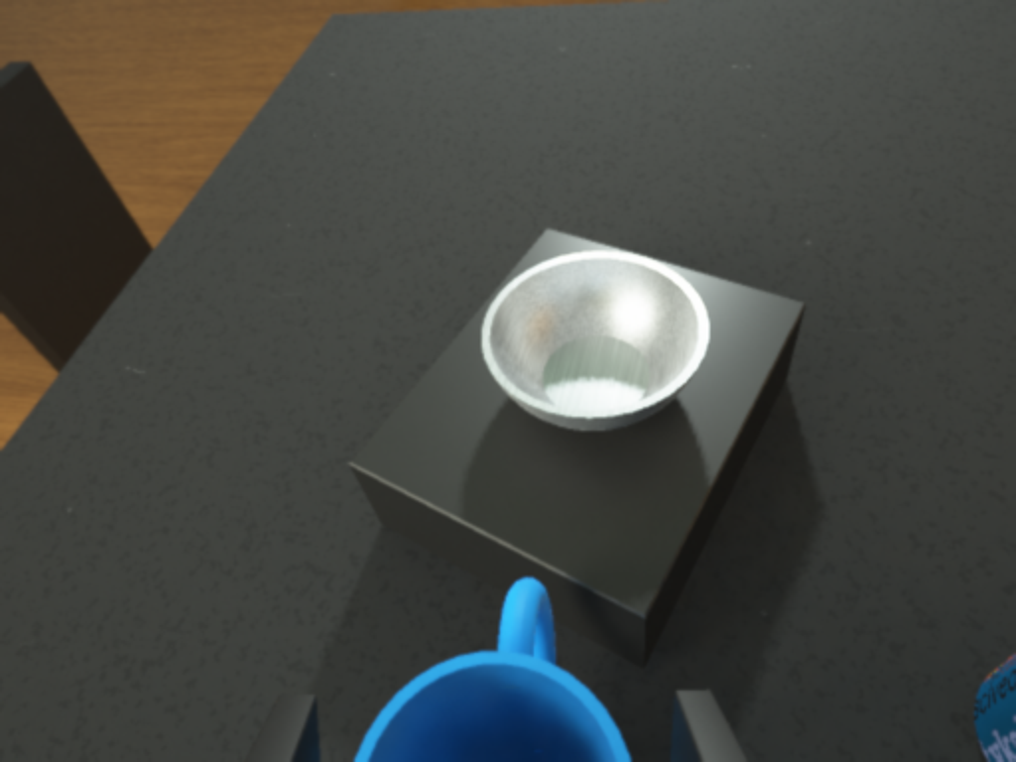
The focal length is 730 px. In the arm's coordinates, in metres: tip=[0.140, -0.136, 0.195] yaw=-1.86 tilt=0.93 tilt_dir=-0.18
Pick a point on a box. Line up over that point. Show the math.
Box: pixel (582, 487)
Where the gripper would land if lowered vertically: below the picture
Gap right in the picture ≈ 0.023 m
Gap up in the picture ≈ 0.101 m
Picture right, in the arm's axes = (cos(yaw), sin(yaw)) = (cos(-1.86), sin(-1.86)) = (-0.285, -0.958)
Picture up, in the arm's axes = (-sin(yaw), cos(yaw)) = (0.958, -0.285)
Move = gap right × picture right + gap up × picture up = 0.023 × (-0.285, -0.958) + 0.101 × (0.958, -0.285) = (0.090, -0.051) m
Target = tip + move = (0.140, -0.136) + (0.090, -0.051) = (0.230, -0.187) m
Distance to move = √(0.090² + (-0.051)²) = 0.103 m
Lined up to begin with (within 0.02 m)? 0.103 ≥ 0.02, so no
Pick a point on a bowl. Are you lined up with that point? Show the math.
Bowl: pixel (596, 340)
Where the gripper would land if lowered vertically: below the picture
Gap right in the picture ≈ 0.035 m
Gap up in the picture ≈ 0.170 m
Picture right, in the arm's axes = (cos(yaw), sin(yaw)) = (cos(-1.86), sin(-1.86)) = (-0.285, -0.958)
Picture up, in the arm's axes = (-sin(yaw), cos(yaw)) = (0.958, -0.285)
Move = gap right × picture right + gap up × picture up = 0.035 × (-0.285, -0.958) + 0.170 × (0.958, -0.285) = (0.153, -0.082) m
Target = tip + move = (0.140, -0.136) + (0.153, -0.082) = (0.293, -0.218) m
Distance to move = √(0.153² + (-0.082)²) = 0.174 m
Lined up (within 0.02 m)? 0.174 ≥ 0.02, so no
